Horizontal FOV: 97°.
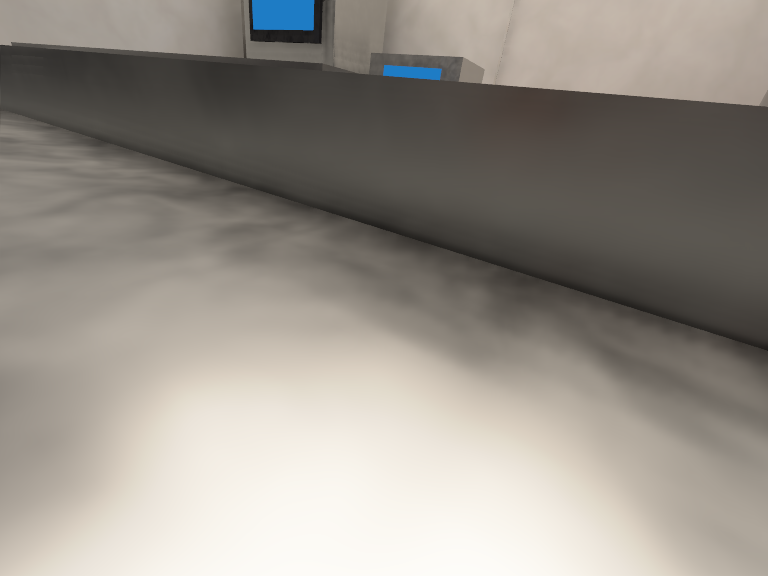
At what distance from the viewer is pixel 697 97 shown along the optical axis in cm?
205.3

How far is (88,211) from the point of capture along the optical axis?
6.84 inches

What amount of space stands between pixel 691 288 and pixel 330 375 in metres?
0.148

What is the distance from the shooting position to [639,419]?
0.292ft

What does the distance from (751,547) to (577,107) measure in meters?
0.143

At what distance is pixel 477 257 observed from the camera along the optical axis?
0.181m

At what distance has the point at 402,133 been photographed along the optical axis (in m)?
0.181

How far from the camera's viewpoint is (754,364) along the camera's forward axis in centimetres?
12.1

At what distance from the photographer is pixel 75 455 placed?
63 millimetres

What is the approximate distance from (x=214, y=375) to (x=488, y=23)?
10.550ft

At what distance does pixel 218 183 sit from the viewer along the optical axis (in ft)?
0.850

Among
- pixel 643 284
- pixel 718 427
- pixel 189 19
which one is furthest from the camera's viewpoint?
pixel 189 19

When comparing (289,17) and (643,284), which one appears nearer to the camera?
(643,284)

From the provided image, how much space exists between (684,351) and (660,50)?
291.1 cm

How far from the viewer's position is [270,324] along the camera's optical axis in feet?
0.349

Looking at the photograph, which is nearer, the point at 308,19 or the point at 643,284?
the point at 643,284

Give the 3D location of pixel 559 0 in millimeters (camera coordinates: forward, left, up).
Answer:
(2243, -1162, 1904)

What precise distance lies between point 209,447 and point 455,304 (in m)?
0.094

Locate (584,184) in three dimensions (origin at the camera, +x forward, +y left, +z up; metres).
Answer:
(0.145, -0.086, 0.044)

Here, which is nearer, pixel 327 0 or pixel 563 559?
pixel 563 559

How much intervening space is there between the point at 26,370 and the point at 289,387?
6.0cm

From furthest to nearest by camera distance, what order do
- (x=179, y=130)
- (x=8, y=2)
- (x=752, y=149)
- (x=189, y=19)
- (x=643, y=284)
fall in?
(x=189, y=19), (x=8, y=2), (x=179, y=130), (x=643, y=284), (x=752, y=149)

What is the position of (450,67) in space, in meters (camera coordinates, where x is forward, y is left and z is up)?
(2.162, -0.424, 1.407)
